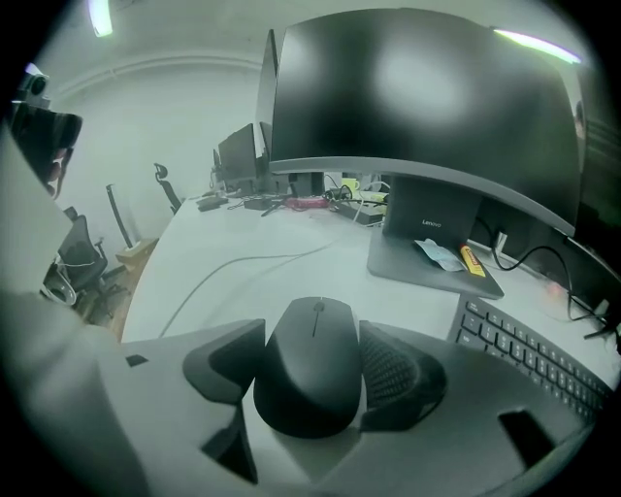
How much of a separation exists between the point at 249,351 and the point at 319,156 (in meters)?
0.215

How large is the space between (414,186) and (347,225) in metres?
0.167

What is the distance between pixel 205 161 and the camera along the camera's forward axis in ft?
5.486

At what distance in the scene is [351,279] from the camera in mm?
177

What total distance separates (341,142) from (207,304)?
25.1 cm

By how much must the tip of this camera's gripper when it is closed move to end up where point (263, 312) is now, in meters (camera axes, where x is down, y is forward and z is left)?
(0.010, 0.030, 0.041)

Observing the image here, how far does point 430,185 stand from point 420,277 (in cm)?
15.8

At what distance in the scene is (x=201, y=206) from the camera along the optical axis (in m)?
0.608

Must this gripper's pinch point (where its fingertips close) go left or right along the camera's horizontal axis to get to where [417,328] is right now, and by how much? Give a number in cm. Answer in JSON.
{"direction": "right", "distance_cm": 10.6}

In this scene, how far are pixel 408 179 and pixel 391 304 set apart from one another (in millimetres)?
206

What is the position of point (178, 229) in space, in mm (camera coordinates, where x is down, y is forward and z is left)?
(-66, 389, 448)

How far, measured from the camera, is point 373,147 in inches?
5.73

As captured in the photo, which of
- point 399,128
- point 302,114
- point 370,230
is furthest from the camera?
point 370,230

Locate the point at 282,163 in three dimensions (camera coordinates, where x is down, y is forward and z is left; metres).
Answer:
(-0.126, 0.196, 0.043)

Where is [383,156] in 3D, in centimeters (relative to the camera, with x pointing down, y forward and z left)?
(-10.8, 14.5, -8.4)

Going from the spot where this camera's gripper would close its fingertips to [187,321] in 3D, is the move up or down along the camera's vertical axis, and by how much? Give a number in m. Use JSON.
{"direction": "down", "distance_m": 0.023}

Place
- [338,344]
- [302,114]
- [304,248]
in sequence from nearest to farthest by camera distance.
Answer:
[338,344]
[302,114]
[304,248]

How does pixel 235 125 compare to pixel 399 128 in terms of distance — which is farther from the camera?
pixel 235 125

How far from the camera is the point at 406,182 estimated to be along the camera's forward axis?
212 millimetres

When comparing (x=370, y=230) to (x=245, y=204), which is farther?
(x=245, y=204)

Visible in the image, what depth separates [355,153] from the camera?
15.6 centimetres

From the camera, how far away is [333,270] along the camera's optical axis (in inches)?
7.65

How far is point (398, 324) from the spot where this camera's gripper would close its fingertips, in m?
0.091

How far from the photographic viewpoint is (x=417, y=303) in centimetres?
13.4

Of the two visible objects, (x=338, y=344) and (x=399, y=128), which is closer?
(x=338, y=344)

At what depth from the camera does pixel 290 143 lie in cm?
18.3

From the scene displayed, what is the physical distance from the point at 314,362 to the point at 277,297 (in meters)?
0.087
